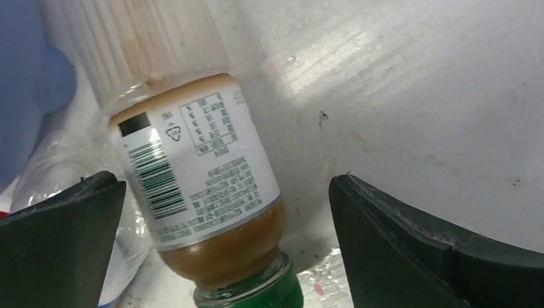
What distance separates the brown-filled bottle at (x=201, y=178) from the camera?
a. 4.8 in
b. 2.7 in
a
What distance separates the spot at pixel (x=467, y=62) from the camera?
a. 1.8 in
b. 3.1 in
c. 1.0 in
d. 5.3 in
d
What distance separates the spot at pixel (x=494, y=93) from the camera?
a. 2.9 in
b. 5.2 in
b
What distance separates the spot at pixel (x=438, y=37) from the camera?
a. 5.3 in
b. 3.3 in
a
